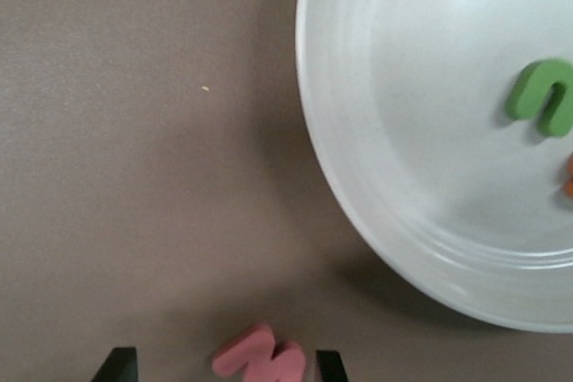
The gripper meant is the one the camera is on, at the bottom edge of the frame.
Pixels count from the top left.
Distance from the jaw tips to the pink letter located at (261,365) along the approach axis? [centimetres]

2.5 centimetres along the approach axis.

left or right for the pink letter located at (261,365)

Going by the photo, right.

